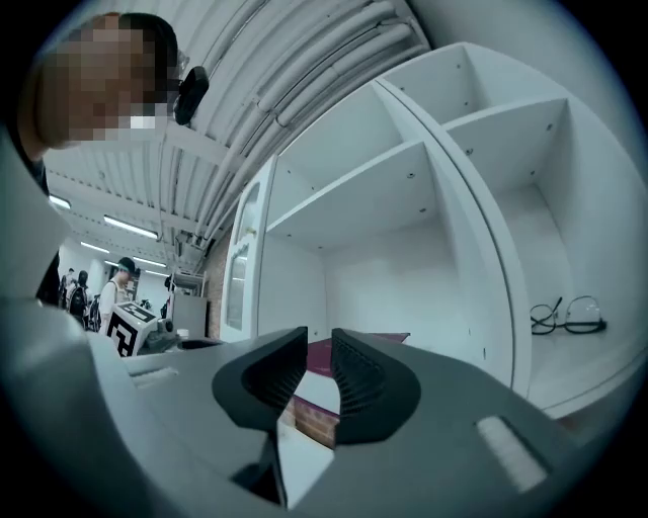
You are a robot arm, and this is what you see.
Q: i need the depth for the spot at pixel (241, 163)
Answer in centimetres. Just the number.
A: 120.5
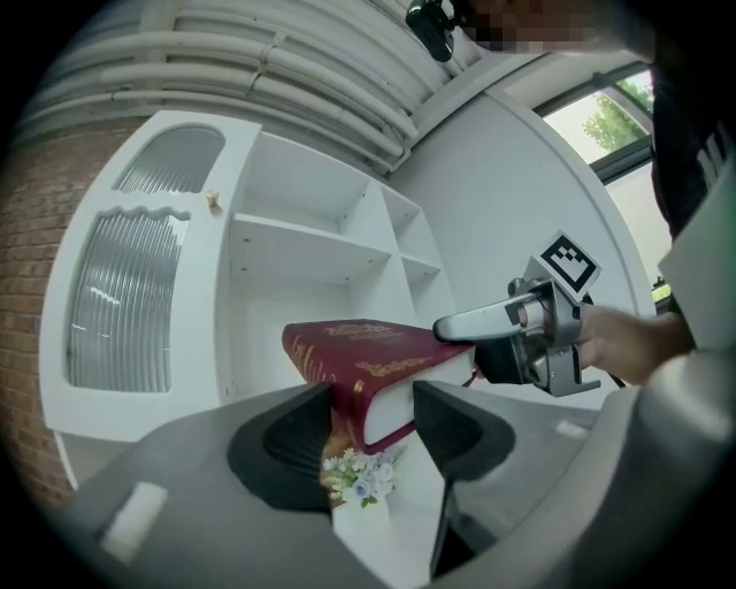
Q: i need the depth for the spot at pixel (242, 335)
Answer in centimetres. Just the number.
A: 37.4
